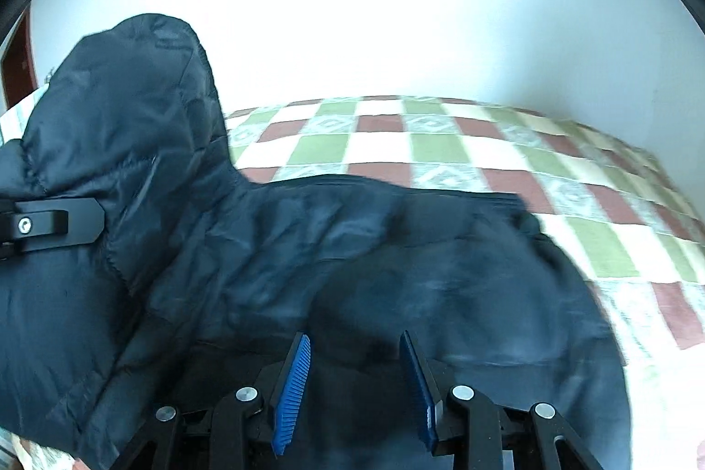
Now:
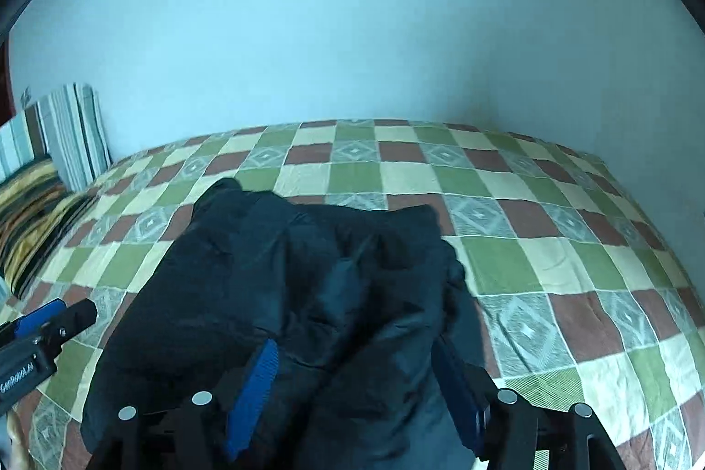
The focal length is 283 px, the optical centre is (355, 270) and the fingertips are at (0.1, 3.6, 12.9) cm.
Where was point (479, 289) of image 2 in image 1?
[593, 272]
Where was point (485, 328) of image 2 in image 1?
[604, 313]
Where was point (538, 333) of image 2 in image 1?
[647, 321]
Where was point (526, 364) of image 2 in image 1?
[644, 352]
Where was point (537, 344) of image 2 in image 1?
[649, 332]
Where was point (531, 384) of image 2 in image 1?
[651, 373]
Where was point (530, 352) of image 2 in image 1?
[645, 340]
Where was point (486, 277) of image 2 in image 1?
[596, 260]
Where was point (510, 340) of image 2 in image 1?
[629, 326]
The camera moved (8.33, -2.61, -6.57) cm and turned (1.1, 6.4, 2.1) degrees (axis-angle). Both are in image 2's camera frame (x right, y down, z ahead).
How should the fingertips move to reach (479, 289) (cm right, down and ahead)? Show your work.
Same point in image 1: (593, 272)
Lens distortion: too large to triangulate
Estimated depth: about 32.1 cm
Right of the camera: about 15.1 cm
Down from the camera: about 2.3 cm
Offset = (right, down, depth) - fingertips = (15.1, 2.3, 32.1) - (0.1, 3.6, 12.9) = (15.0, -1.3, 19.2) cm
Between the fingers? no
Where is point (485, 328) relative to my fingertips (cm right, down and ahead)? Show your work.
Same point in image 1: (604, 313)
Lens distortion: too large to triangulate
Estimated depth: about 28.5 cm
Right of the camera: about 14.4 cm
Down from the camera: about 6.5 cm
Offset = (right, down, depth) - fingertips = (14.4, 6.5, 28.5) - (0.1, 3.6, 12.9) = (14.3, 2.9, 15.6) cm
Between the fingers? no
